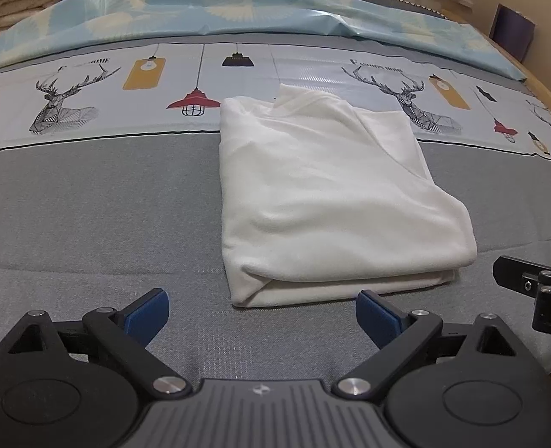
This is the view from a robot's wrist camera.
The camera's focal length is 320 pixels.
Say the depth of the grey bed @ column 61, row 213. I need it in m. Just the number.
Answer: 0.287
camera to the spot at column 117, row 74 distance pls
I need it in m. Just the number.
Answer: 0.469
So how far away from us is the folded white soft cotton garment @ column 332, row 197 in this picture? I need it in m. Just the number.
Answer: 0.281
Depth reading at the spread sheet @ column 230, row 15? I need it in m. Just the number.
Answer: 0.629
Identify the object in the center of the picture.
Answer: A folded white cloth
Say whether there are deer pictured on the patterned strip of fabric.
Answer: Yes
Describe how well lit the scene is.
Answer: Evenly and well lit
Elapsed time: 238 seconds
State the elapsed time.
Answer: 238 seconds
